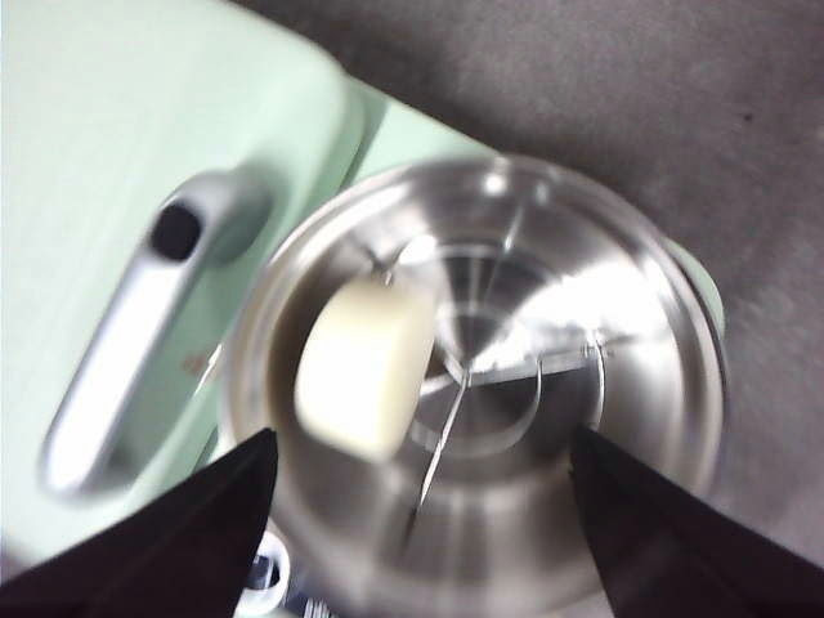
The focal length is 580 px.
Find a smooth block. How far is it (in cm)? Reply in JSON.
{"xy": [367, 350], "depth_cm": 18.4}
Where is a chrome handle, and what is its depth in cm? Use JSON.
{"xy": [215, 213], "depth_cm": 18.8}
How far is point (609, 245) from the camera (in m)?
0.18
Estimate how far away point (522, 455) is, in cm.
23.9
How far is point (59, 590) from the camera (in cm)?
6.9
